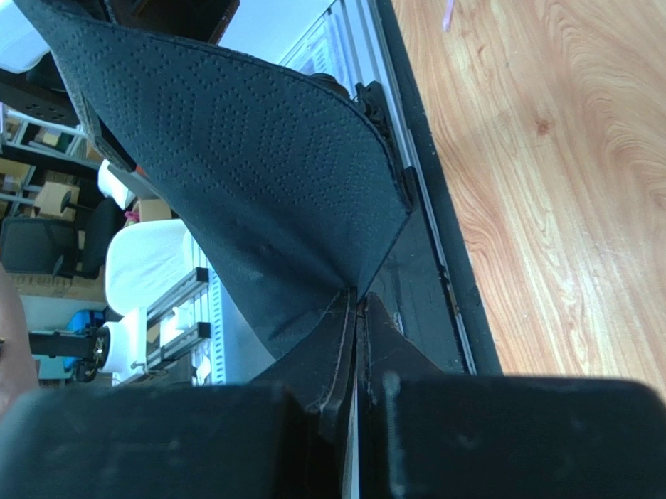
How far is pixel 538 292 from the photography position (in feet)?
1.316

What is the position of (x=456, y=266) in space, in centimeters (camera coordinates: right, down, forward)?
(13.0, 1.7, 47.6)

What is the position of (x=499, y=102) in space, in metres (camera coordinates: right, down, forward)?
(0.174, -0.153, 0.465)

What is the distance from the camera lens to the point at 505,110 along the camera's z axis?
0.457m

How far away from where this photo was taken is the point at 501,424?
0.103ft

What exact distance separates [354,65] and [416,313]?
1.252 ft

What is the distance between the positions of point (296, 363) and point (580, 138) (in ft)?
1.309

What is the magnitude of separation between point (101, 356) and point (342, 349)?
106.4 cm

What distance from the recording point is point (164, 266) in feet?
5.134

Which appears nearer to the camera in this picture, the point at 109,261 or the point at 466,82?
the point at 466,82

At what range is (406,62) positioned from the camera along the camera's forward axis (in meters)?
0.584

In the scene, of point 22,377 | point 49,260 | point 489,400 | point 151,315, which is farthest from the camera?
point 49,260

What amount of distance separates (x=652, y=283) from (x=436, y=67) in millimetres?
343

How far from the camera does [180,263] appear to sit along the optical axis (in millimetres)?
1595

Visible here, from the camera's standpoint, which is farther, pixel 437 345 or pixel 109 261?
pixel 109 261

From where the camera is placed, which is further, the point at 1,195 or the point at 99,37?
the point at 1,195

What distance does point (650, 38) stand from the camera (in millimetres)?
360

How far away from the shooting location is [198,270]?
887mm

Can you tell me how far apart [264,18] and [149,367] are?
0.723 meters

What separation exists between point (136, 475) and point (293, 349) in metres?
0.065

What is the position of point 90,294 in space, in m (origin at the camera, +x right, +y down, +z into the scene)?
(-1.855, 0.347, 3.608)

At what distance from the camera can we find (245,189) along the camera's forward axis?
12.7 cm

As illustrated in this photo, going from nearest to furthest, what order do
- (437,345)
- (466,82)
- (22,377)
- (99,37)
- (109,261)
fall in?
(99,37) → (437,345) → (466,82) → (22,377) → (109,261)
